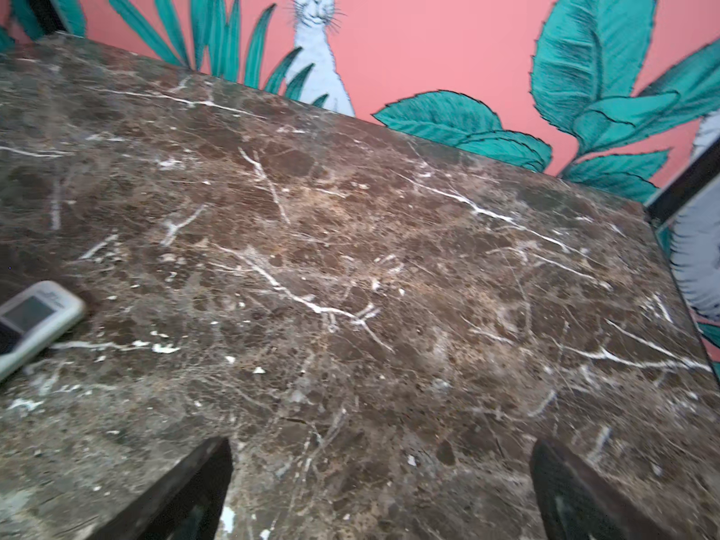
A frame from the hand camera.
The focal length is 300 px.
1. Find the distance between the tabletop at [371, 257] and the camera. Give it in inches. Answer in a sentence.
From the lens, the tabletop at [371, 257] is about 14.3 in away.
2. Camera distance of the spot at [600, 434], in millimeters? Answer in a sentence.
Relative to the camera, the spot at [600, 434] sits at a depth of 262 mm.
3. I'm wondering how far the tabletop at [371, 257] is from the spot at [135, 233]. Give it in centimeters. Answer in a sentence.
A string stretched from the spot at [135, 233] to the tabletop at [371, 257] would measure 26.4 cm.
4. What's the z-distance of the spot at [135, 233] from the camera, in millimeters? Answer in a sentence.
The spot at [135, 233] lies at roughly 353 mm from the camera.
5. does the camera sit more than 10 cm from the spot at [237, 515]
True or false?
true
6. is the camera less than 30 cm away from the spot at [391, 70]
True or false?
false
